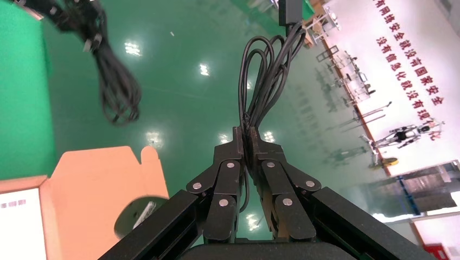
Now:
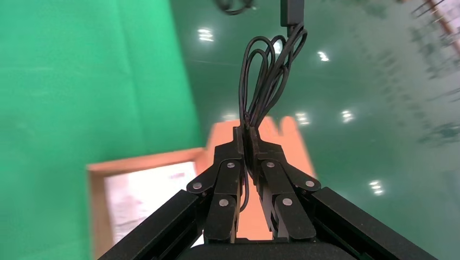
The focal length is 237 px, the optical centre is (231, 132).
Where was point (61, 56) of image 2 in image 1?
out of view
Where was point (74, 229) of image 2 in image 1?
out of view
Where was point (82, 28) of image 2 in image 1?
out of view
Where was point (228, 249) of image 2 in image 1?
on the gripper
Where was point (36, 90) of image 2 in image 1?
out of view
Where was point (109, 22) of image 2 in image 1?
out of view
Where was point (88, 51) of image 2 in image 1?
out of view
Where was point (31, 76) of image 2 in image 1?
out of view
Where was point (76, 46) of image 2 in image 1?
out of view
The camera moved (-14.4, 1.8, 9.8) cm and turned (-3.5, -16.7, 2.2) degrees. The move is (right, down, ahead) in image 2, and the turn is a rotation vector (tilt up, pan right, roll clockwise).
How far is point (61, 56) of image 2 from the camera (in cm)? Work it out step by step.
Match in image 1: out of view, so can't triangulate
Estimated depth ≈ 40.5 cm
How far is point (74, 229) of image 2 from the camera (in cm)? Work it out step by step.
Match in image 1: out of view, so can't triangulate
Estimated depth ≈ 32.2 cm
